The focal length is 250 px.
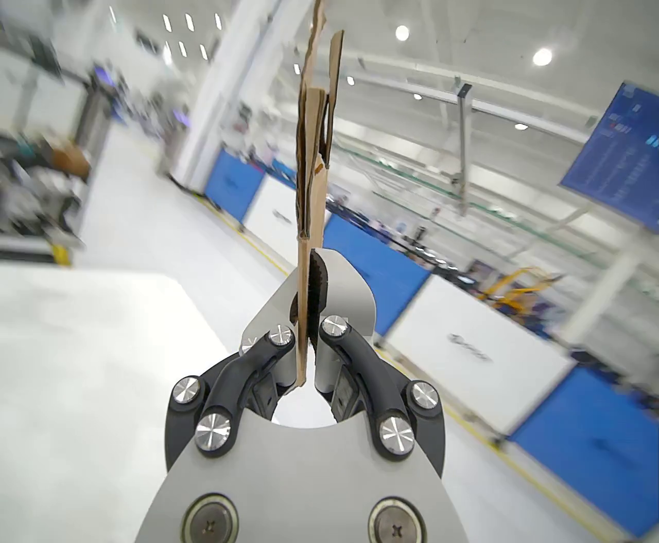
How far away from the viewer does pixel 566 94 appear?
2.52 meters

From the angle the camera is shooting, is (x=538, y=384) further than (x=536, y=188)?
No

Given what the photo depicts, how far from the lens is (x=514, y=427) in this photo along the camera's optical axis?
222.4cm

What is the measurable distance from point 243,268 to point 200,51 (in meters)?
3.81

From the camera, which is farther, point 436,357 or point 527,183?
point 527,183

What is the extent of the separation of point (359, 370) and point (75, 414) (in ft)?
1.59

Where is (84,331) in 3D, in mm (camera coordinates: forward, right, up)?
(448, -447, -137)

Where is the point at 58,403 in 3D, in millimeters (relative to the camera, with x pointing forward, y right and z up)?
(327, -379, -210)

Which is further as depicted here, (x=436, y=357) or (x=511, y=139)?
(x=511, y=139)

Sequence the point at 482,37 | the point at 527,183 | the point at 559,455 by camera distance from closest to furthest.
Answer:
1. the point at 559,455
2. the point at 482,37
3. the point at 527,183

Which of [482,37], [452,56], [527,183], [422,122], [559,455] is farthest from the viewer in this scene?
[422,122]

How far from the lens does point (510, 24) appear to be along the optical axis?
231.6cm

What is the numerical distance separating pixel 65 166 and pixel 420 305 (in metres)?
2.92

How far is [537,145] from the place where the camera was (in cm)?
343.6

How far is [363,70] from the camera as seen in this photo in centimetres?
435.1

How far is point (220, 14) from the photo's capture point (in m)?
3.59

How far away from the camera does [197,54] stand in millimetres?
3850

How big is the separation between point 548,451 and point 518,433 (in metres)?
0.29

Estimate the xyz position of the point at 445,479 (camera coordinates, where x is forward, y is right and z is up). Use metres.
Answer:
(1.429, 0.786, -1.369)

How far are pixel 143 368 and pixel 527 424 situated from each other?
320.4 cm

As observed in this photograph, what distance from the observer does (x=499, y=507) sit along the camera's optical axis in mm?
1382

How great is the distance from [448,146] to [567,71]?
196.8 centimetres

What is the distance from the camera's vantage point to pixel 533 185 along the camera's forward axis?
3.50 meters
